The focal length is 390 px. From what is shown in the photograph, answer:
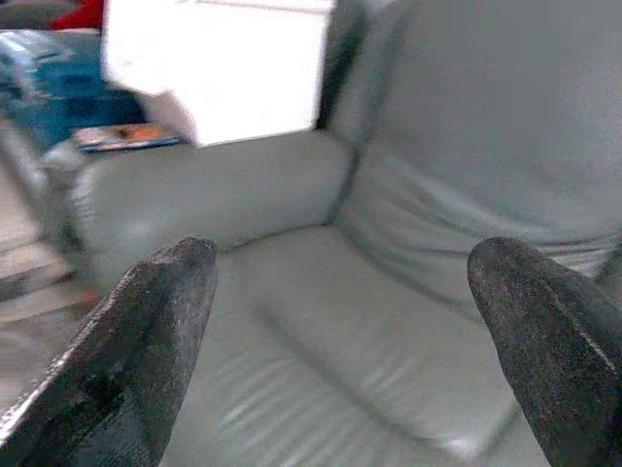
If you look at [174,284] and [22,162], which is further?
[22,162]

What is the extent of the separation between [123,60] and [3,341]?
74.0cm

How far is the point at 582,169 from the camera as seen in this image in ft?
1.878

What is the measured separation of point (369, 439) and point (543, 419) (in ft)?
1.420

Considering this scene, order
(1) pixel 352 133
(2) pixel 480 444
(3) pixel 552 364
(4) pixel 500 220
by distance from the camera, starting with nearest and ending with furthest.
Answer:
(3) pixel 552 364
(2) pixel 480 444
(4) pixel 500 220
(1) pixel 352 133

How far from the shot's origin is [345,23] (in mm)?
924

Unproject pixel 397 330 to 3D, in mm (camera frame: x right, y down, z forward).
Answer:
(130, 155, 598)

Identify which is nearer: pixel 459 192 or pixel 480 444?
pixel 480 444

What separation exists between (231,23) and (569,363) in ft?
2.494

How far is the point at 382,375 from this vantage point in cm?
53.2

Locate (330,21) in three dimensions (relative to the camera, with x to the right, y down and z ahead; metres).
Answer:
(0.043, -0.472, 0.905)

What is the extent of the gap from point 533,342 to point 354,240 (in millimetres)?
730

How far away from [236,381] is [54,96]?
74.7 centimetres

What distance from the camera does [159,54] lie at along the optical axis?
0.674 meters

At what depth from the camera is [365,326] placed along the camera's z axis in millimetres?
596

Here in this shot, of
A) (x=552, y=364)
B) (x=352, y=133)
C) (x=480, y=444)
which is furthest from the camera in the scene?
(x=352, y=133)

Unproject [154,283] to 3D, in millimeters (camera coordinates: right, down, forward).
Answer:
(-29, 10, 71)

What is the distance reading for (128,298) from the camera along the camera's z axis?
0.067m

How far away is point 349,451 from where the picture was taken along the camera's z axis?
434 millimetres

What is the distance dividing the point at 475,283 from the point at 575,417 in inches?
1.58

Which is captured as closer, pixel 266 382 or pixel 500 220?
pixel 266 382

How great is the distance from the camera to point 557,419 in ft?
0.225

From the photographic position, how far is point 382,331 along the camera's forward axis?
23.33 inches
